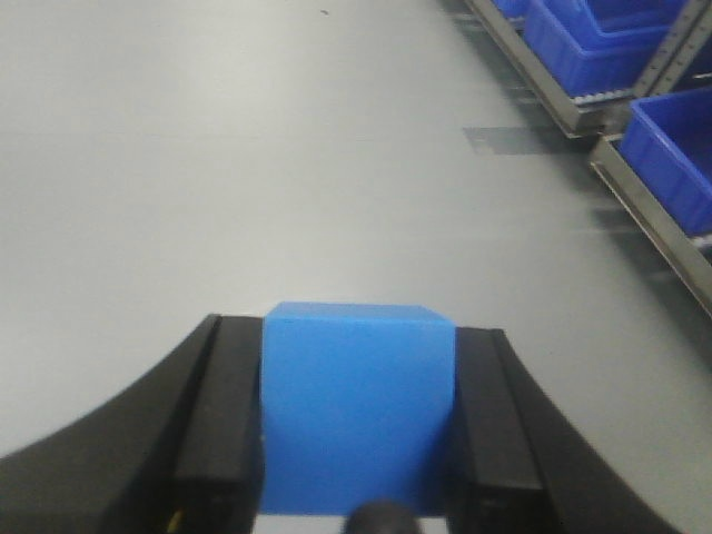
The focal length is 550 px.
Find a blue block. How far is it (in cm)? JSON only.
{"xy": [358, 417], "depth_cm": 9.9}
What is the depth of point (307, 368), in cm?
9.8
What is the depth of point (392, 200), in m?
1.57
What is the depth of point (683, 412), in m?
1.28
